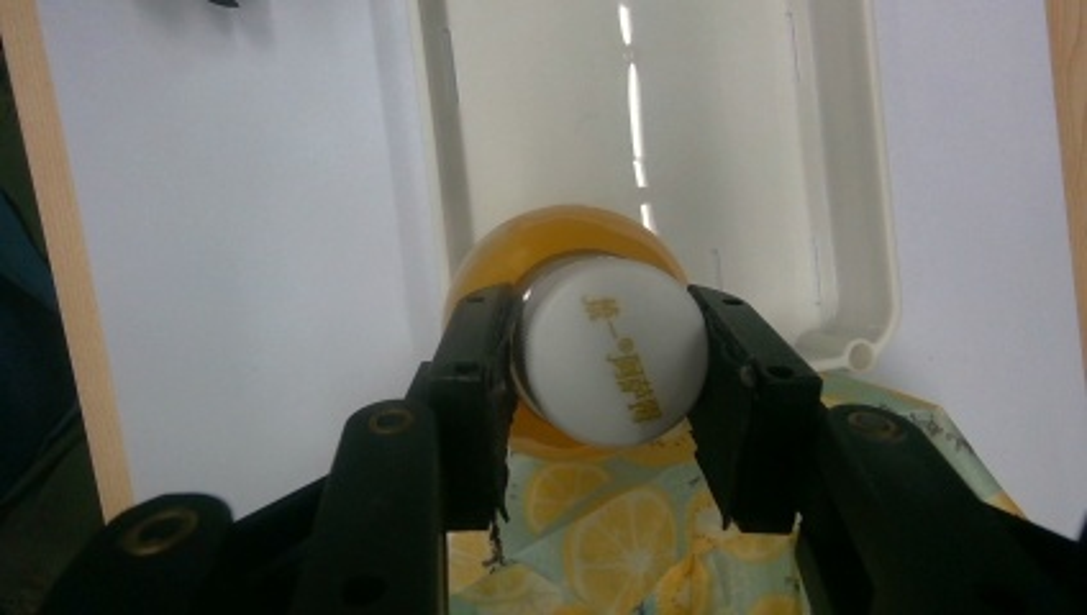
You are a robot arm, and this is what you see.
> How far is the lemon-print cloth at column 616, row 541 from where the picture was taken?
about 18.8 cm
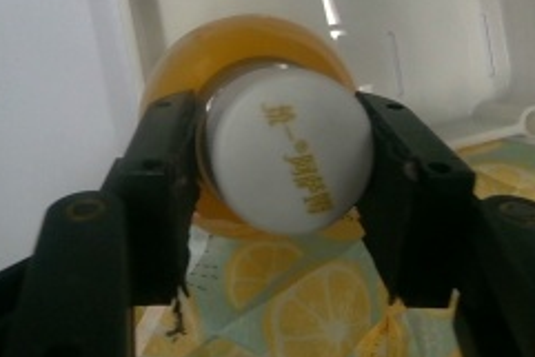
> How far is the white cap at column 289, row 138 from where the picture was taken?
about 8.9 cm
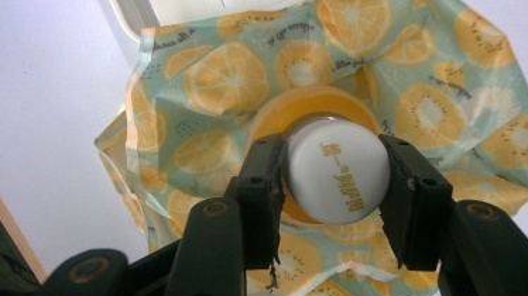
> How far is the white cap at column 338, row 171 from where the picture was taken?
about 9.0 cm
